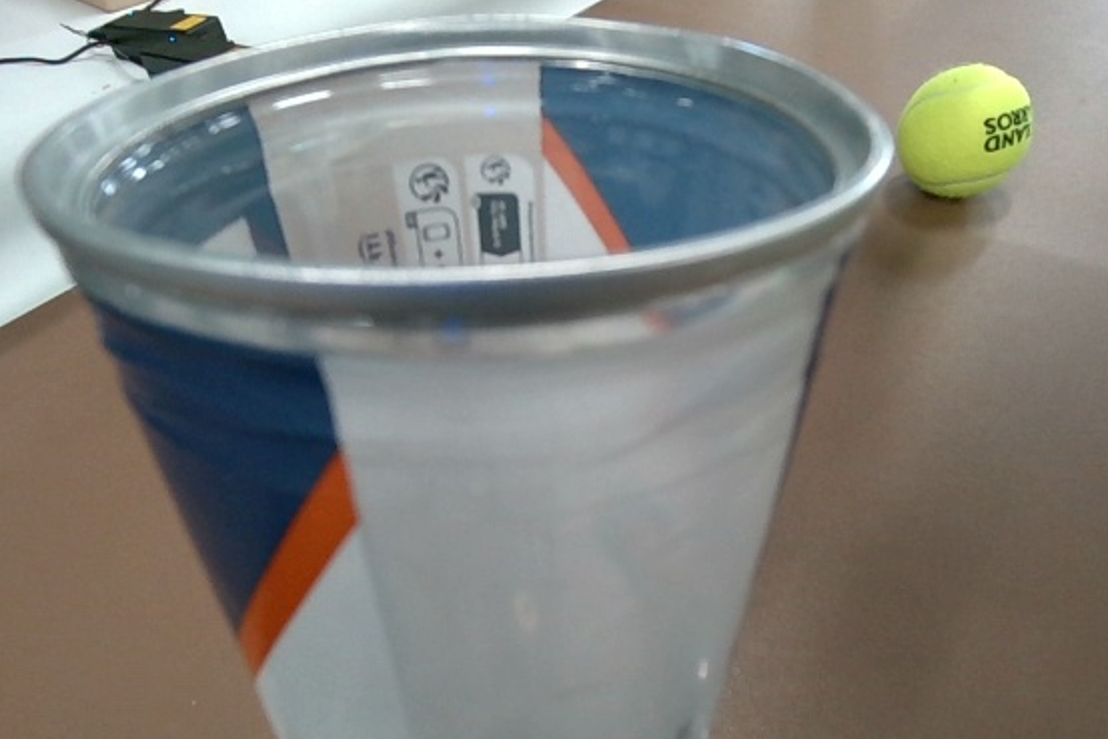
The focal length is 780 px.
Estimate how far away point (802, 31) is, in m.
0.624
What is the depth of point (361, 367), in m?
0.065
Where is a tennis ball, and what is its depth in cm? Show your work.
Pixel: (968, 119)
Opposite edges: (964, 65), (964, 197)
Span in the image = 197 − 65 = 132 px
Real span ≈ 6.6 cm
Depth = focal length × real span / span in the image = 780 × 6.6 / 132 = 39.0 cm
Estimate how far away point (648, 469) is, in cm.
7.5
